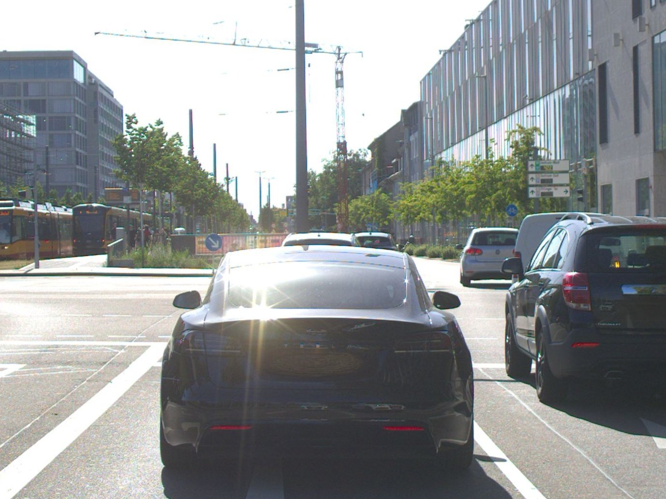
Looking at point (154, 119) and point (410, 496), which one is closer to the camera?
point (410, 496)

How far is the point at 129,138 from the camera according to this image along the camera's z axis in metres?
66.6

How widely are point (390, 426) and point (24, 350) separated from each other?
458 inches

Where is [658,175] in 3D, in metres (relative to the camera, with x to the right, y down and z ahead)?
(13.23, -3.00, 67.67)

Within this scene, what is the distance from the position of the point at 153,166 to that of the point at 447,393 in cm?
5799

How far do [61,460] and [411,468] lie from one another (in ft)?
8.71

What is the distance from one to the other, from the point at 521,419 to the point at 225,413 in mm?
4938

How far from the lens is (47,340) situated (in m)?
22.1

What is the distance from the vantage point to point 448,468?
32.0 feet

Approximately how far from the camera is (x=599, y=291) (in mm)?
14217

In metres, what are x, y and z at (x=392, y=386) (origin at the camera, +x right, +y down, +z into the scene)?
(0.34, 0.79, 9.67)

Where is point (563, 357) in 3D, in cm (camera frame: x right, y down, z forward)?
(201, 94, 1454)

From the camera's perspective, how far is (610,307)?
14097 millimetres

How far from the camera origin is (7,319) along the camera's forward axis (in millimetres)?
26435

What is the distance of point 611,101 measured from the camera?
253 ft

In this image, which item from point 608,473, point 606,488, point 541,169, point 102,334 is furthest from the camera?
point 541,169

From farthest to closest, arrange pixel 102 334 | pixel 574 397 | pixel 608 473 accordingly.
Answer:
pixel 102 334 > pixel 574 397 > pixel 608 473

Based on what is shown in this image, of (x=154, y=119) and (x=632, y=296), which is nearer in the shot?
(x=632, y=296)

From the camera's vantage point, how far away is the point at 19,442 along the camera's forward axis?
39.9 ft

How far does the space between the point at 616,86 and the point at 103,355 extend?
195 feet

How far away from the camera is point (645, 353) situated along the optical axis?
551 inches

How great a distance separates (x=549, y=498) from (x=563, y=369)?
187 inches

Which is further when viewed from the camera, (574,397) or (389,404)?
(574,397)
